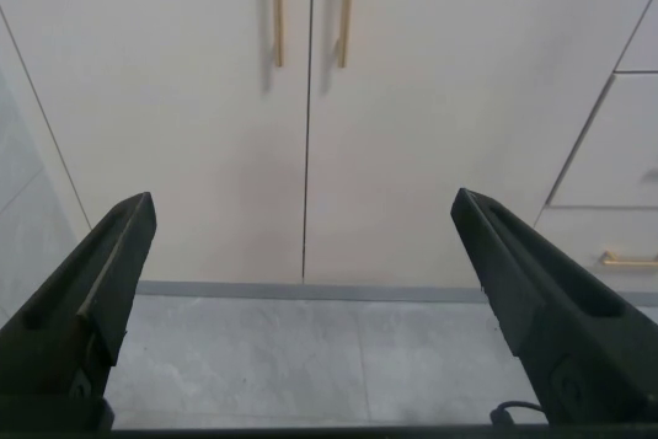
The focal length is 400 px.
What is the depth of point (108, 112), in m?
0.586
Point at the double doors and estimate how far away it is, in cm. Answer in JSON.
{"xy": [192, 143], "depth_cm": 62.0}
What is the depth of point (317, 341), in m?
0.868
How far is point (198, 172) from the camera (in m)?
0.657
